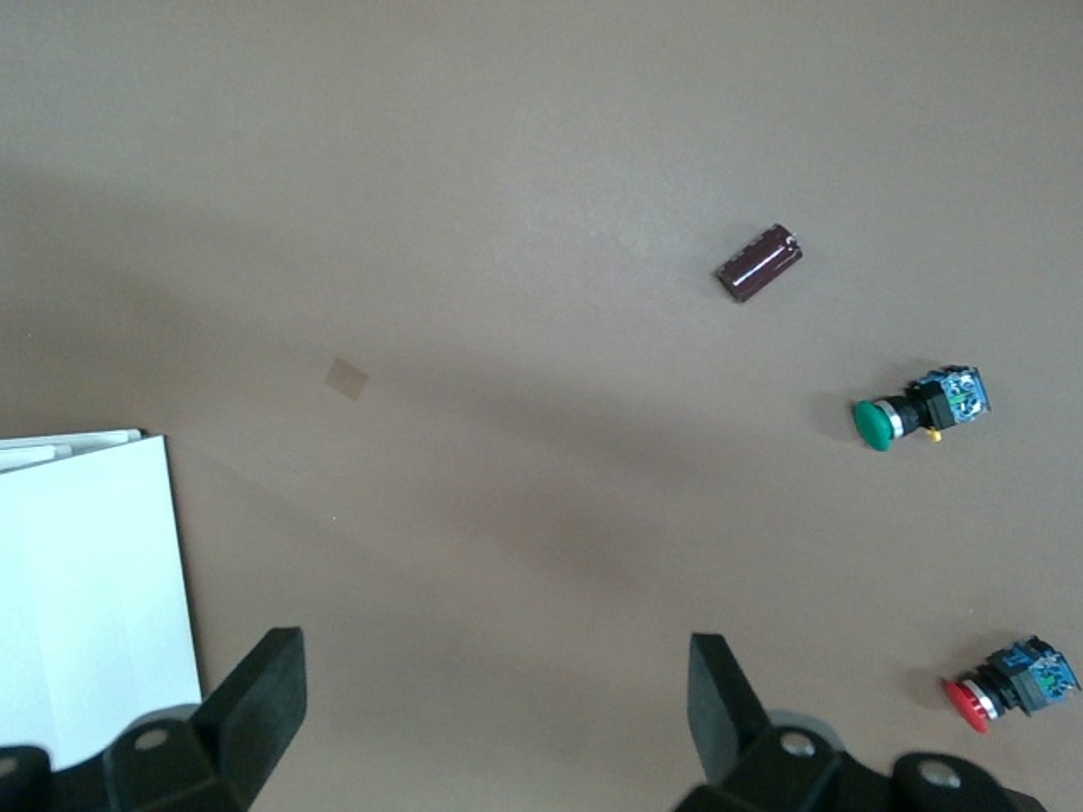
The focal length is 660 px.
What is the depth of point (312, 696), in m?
0.563
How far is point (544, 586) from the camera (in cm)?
52.5
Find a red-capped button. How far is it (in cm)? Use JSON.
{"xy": [1009, 682], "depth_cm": 47.2}
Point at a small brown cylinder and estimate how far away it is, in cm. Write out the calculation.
Pixel: (760, 261)
Edges: (726, 289), (793, 235)
Size in pixels = √((793 − 726)² + (289 − 235)²) = 86 px
Real size ≈ 5.6 cm
Depth = focal length × real size ÷ size in pixels = 660 × 5.6 ÷ 86 = 43.0 cm
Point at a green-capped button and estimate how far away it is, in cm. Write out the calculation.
Pixel: (914, 411)
Edges: (912, 383), (928, 431)
Size in pixels = √((928 − 912)² + (431 − 383)²) = 51 px
Real size ≈ 3.5 cm
Depth = focal length × real size ÷ size in pixels = 660 × 3.5 ÷ 51 = 45.3 cm
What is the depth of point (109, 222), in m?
0.516
